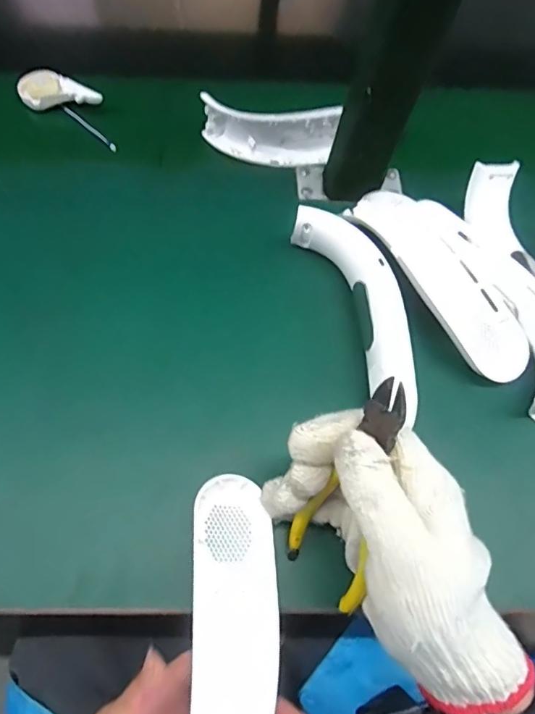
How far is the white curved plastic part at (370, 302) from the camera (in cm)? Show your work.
Opposite edges: (300, 204), (414, 422)
Actual size ≈ 19.4 cm
Size in pixels = sqrt((414 - 300)^2 + (422 - 204)^2) = 246 px
Focal length ≈ 490 px
Depth = focal length * actual size / size in pixels = 490 * 19.4 / 246 = 38.6 cm
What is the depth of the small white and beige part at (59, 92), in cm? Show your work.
Opposite edges: (21, 101), (99, 92)
Actual size ≈ 8.0 cm
Size in pixels = sqrt((99 - 21)^2 + (101 - 92)^2) = 79 px
Depth = focal length * actual size / size in pixels = 490 * 8.0 / 79 = 49.6 cm
